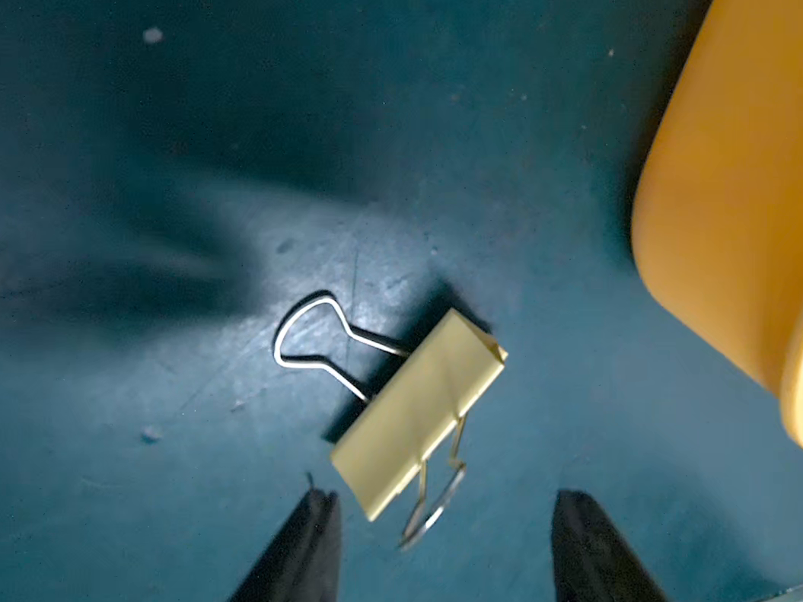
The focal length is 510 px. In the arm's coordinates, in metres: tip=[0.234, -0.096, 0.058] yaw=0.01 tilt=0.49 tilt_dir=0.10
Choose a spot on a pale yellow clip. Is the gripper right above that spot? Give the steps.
Pale yellow clip: pixel (417, 412)
Where the gripper would land: (361, 362)
Gap right in the picture ≈ 0.010 m
Gap up in the picture ≈ -0.010 m
Picture right, in the arm's axes = (cos(yaw), sin(yaw)) = (cos(0.01), sin(0.01)) = (1.000, 0.010)
Picture up, in the arm's axes = (-sin(yaw), cos(yaw)) = (-0.010, 1.000)
Move = gap right × picture right + gap up × picture up = 0.010 × (1.000, 0.010) + (-0.010) × (-0.010, 1.000) = (0.010, -0.010) m
New position = tip + move = (0.234, -0.096) + (0.010, -0.010) = (0.244, -0.106) m
Distance to move = √(0.010² + (-0.010)²) = 0.014 m
Lined up (within 0.02 m)? 0.014 < 0.02, so yes
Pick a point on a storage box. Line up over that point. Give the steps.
Storage box: pixel (745, 122)
Where the gripper would land: (361, 362)
Gap right in the picture ≈ 0.086 m
Gap up in the picture ≈ 0.058 m
Picture right, in the arm's axes = (cos(yaw), sin(yaw)) = (cos(0.01), sin(0.01)) = (1.000, 0.010)
Picture up, in the arm's axes = (-sin(yaw), cos(yaw)) = (-0.010, 1.000)
Move = gap right × picture right + gap up × picture up = 0.086 × (1.000, 0.010) + 0.058 × (-0.010, 1.000) = (0.085, 0.059) m
New position = tip + move = (0.234, -0.096) + (0.085, 0.059) = (0.319, -0.037) m
Distance to move = √(0.085² + 0.059²) = 0.103 m
Lined up already (within 0.02 m)? 0.103 ≥ 0.02, so no
